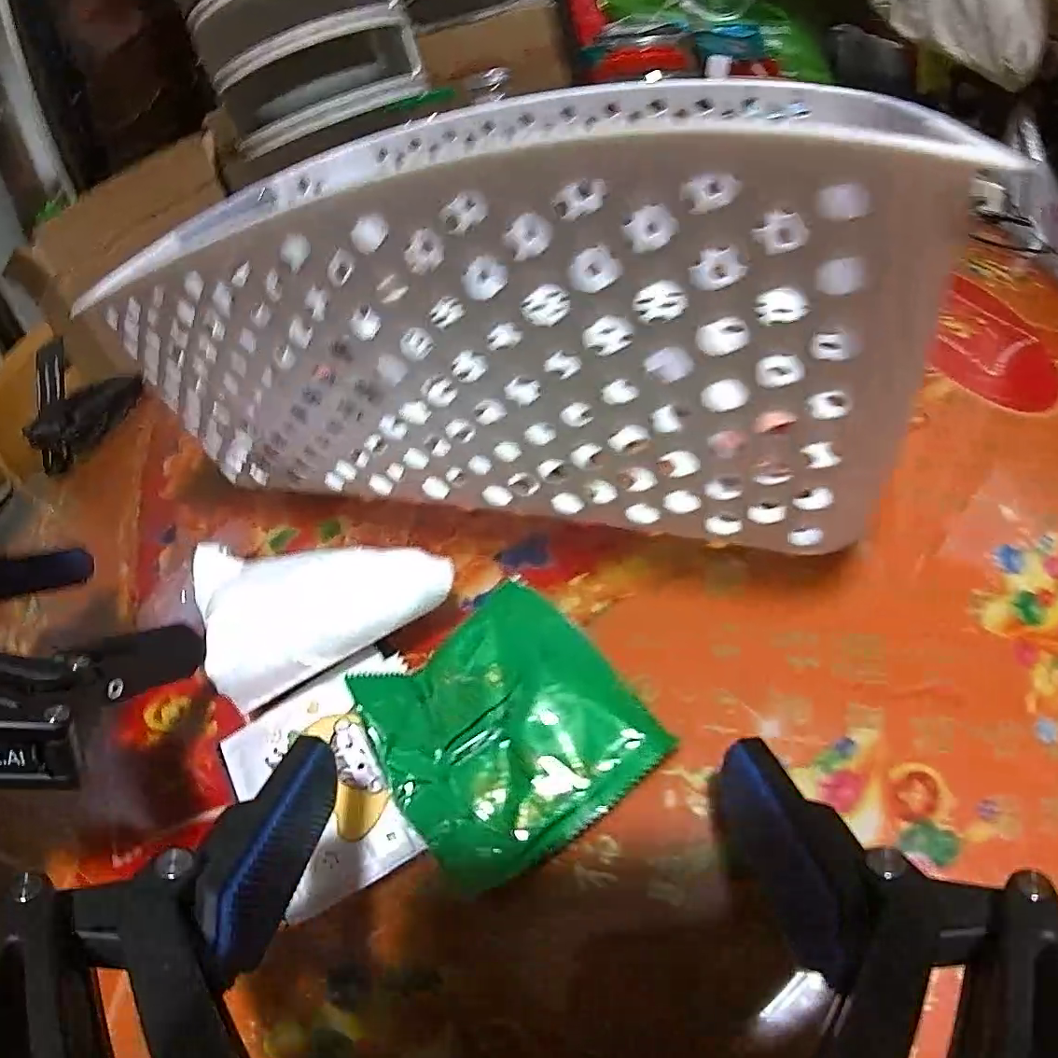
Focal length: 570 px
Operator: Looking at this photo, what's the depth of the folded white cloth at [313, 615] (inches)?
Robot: 6.1
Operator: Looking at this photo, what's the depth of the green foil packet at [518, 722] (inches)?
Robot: 5.4
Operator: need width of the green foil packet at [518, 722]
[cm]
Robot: 6.5
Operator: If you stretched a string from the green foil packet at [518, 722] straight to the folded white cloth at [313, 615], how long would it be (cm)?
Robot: 6.7
